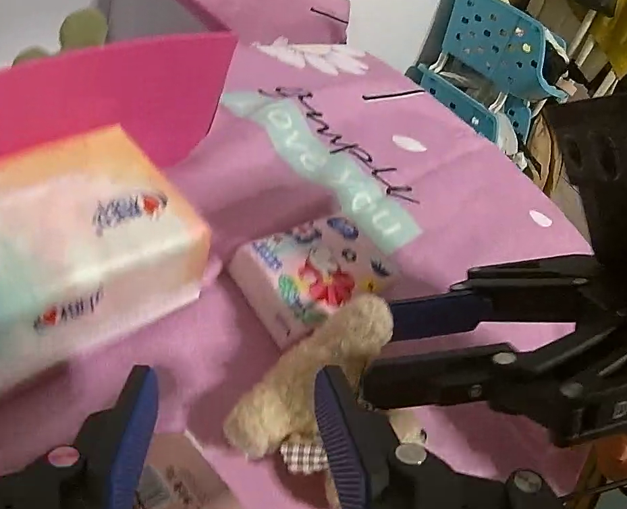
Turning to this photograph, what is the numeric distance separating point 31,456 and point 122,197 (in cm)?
10.1

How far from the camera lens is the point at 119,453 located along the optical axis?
0.237 ft

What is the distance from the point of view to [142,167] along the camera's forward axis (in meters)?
0.148

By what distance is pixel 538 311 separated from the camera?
0.175m

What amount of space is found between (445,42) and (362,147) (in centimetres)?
54.4

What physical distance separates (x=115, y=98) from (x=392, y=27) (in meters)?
0.588

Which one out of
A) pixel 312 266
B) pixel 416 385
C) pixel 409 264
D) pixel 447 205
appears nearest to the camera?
pixel 416 385

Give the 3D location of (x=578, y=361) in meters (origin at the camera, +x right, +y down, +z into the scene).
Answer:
(0.103, 0.037, 0.130)

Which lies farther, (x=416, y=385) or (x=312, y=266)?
(x=312, y=266)

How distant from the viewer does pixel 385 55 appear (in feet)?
2.144

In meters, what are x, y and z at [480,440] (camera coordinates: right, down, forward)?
(0.090, 0.092, 0.187)

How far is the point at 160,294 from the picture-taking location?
0.148 meters

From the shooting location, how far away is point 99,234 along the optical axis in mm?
122

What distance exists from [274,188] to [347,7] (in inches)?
14.90

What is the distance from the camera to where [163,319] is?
0.539 feet

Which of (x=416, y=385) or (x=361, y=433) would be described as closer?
(x=361, y=433)

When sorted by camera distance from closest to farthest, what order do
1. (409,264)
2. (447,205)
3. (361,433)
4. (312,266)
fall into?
(361,433) → (312,266) → (409,264) → (447,205)

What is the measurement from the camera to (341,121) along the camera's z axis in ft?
1.050

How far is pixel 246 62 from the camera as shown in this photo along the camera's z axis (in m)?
0.345

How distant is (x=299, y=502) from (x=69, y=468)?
0.331 ft

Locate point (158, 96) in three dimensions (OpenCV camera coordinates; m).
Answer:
(-0.069, -0.074, 0.173)

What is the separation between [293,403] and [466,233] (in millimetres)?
202
